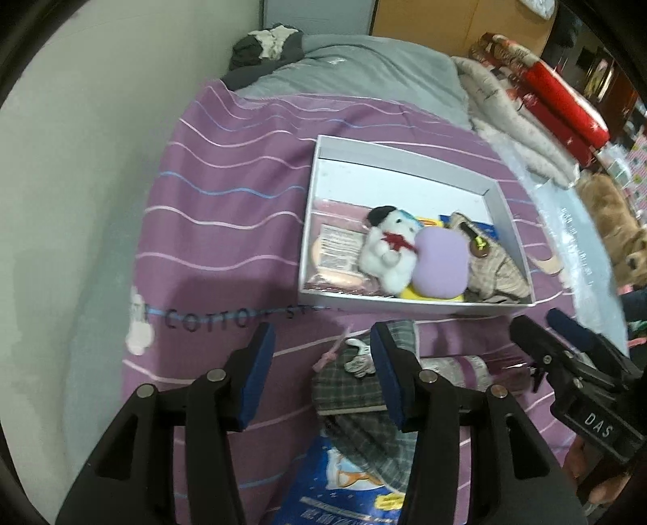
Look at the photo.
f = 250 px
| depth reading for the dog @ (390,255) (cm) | 19.0 |
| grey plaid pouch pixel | (356,384) |
